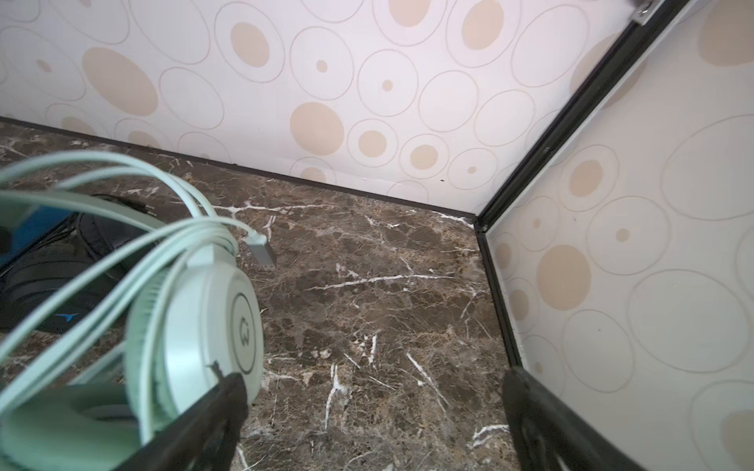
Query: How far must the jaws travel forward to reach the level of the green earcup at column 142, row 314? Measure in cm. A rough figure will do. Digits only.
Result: 5
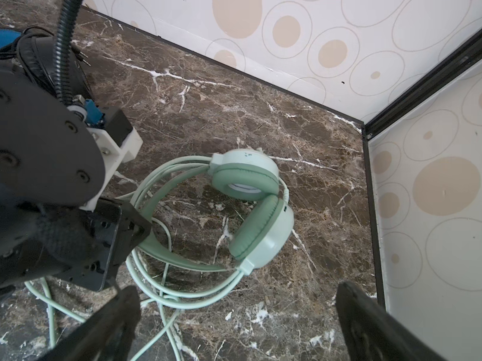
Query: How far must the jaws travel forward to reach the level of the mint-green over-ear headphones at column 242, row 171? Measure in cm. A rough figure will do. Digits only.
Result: 16
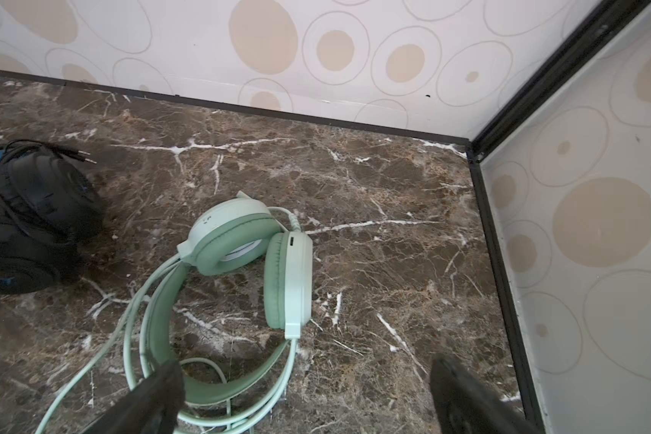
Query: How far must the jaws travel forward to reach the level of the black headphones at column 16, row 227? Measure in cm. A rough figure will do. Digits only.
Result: 16
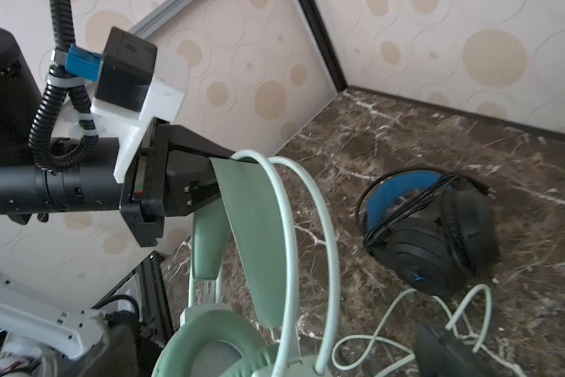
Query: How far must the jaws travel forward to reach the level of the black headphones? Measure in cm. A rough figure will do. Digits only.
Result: 23
